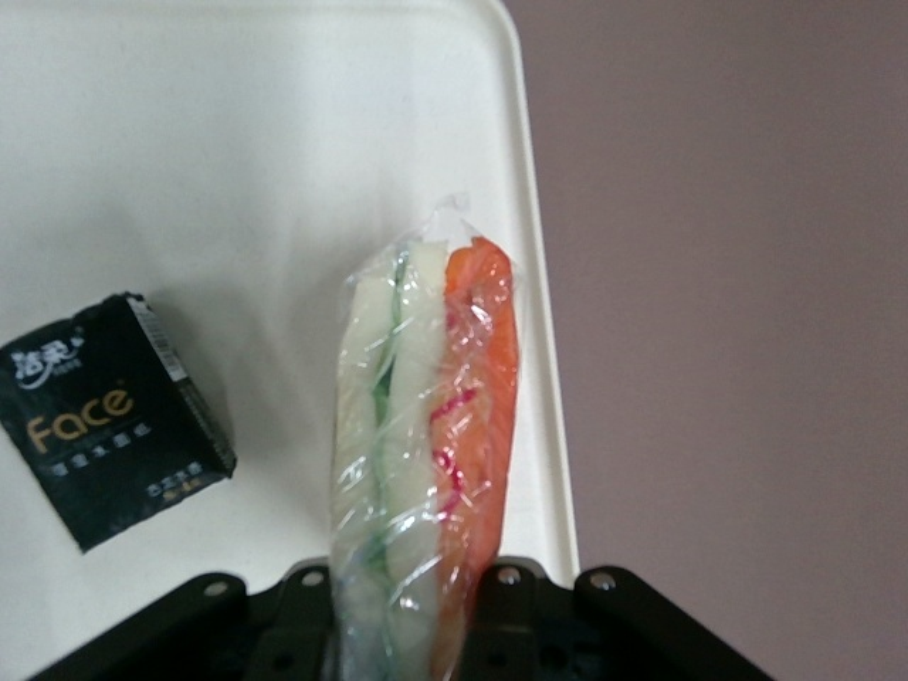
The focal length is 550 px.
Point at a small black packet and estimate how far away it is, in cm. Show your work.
Pixel: (115, 417)
Opposite edges: (52, 322), (159, 511)
Size in pixels = sqrt((159 - 52)**2 + (511 - 322)**2) = 217 px
True size ~ 7.0 cm
Depth = focal length * true size / size in pixels = 550 * 7.0 / 217 = 17.7 cm
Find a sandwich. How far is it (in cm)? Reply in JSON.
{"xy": [419, 454], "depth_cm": 11.0}
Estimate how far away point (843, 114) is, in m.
0.285
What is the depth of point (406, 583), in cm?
10.1
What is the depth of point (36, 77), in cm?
19.2
